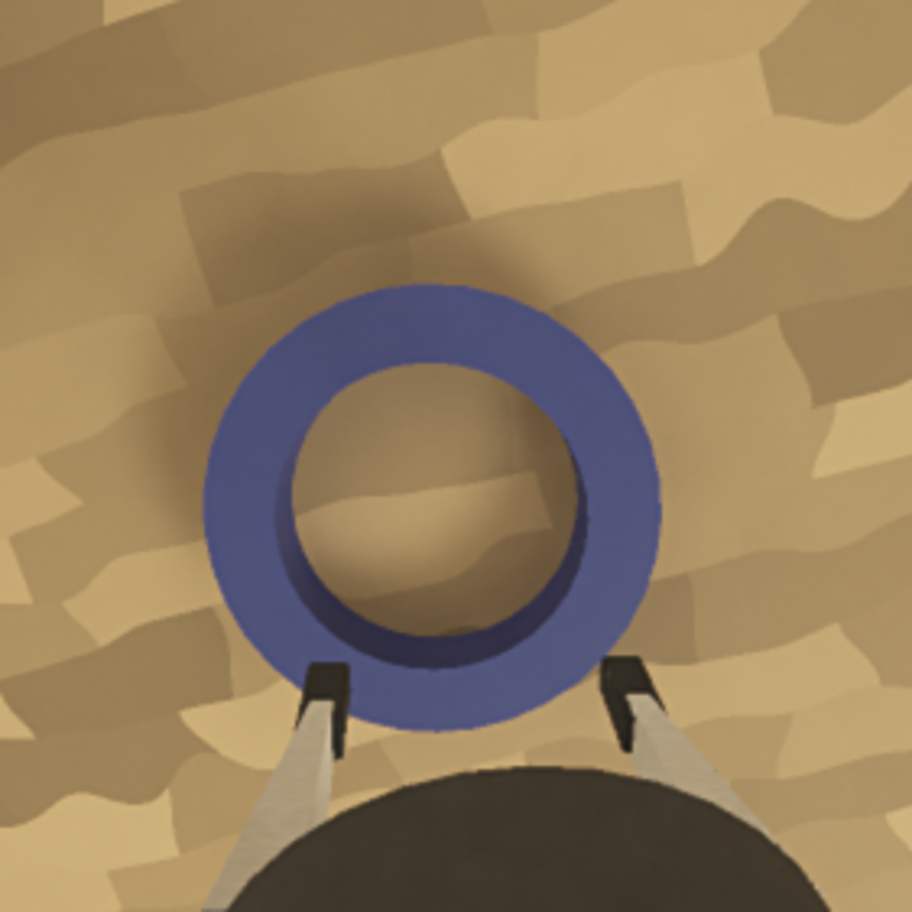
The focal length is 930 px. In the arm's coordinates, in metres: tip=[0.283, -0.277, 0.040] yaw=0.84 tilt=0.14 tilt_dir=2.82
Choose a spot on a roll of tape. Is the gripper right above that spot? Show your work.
Roll of tape: pixel (378, 653)
Going straight down, the gripper lands at: (473, 564)
Offset right in the picture ≈ -0.025 m
Offset up in the picture ≈ -0.018 m
Picture right, in the arm's axes = (cos(yaw), sin(yaw)) = (cos(0.84), sin(0.84)) = (0.667, 0.745)
Picture up, in the arm's axes = (-sin(yaw), cos(yaw)) = (-0.745, 0.667)
Move = offset right * picture right + offset up * picture up = -0.025 * (0.667, 0.745) + (-0.018) * (-0.745, 0.667) = (-0.003, -0.031) m
New position = tip + move = (0.283, -0.277) + (-0.003, -0.031) = (0.280, -0.308) m
Length of the move = sqrt((-0.003)^2 + (-0.031)^2) = 0.031 m
Lined up (within 0.02 m)? 0.031 >= 0.02, so no
